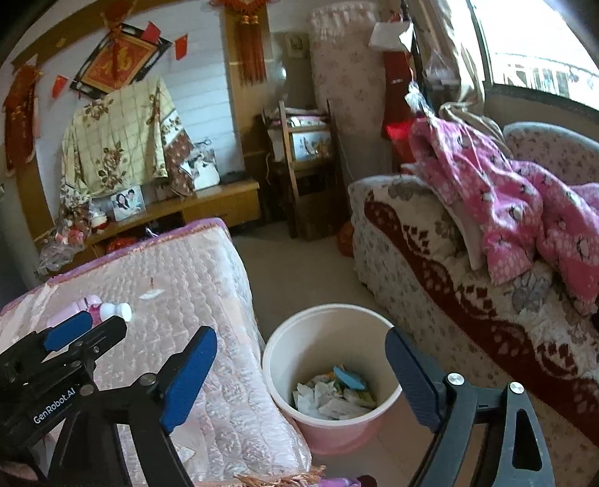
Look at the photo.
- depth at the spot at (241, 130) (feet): 5
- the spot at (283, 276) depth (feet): 4
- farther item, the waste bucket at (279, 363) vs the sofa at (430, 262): sofa
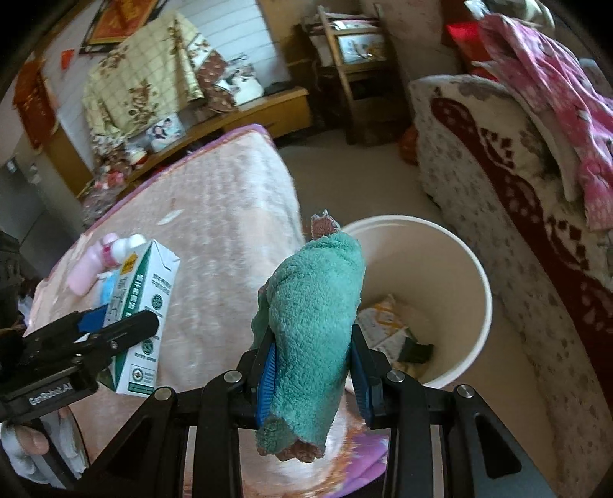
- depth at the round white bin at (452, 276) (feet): 1
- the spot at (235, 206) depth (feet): 1
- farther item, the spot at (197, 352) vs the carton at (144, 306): spot at (197, 352)
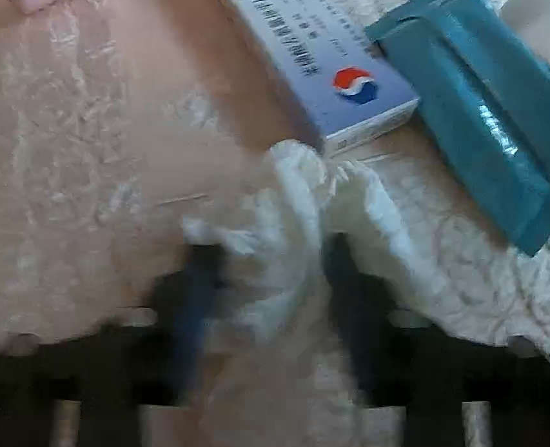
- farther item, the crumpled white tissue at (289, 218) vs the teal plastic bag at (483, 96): teal plastic bag
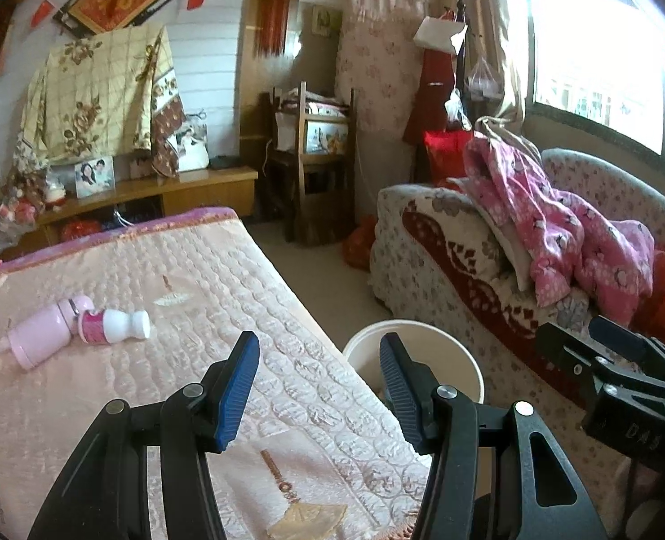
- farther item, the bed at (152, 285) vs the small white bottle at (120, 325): bed
